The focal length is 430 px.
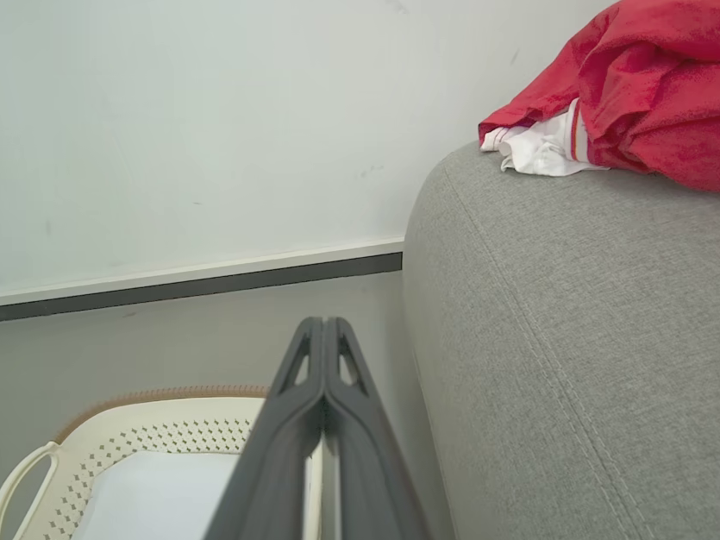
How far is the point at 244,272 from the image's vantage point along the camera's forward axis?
0.792 meters

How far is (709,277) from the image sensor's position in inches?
8.83

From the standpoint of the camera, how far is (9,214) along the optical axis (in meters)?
0.691

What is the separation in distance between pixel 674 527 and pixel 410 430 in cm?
41.6

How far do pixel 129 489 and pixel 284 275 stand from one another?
456 mm

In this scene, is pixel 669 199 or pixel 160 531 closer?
pixel 669 199

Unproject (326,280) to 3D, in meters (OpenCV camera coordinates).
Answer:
(-0.070, 0.022, 0.835)

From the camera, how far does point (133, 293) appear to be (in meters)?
0.810

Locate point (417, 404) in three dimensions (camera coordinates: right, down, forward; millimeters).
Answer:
(80, 191, 590)

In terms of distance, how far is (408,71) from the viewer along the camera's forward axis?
2.038ft

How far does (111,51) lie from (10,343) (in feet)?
2.000

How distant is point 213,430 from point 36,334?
22.54 inches

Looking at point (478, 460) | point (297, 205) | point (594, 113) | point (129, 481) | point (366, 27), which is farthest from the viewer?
point (297, 205)

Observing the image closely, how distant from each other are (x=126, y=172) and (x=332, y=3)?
1.339 feet

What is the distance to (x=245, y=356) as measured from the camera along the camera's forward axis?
0.695 m

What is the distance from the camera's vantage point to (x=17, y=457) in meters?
0.563

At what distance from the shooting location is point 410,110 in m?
0.655

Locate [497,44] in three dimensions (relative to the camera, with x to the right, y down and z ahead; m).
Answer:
(0.187, -0.310, 0.610)

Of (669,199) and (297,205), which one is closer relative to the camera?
(669,199)

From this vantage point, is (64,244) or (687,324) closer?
(687,324)

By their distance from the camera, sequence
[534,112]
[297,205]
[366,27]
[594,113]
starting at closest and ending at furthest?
[594,113] → [534,112] → [366,27] → [297,205]

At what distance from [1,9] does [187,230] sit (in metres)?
0.390

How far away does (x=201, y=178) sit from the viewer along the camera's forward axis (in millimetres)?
690
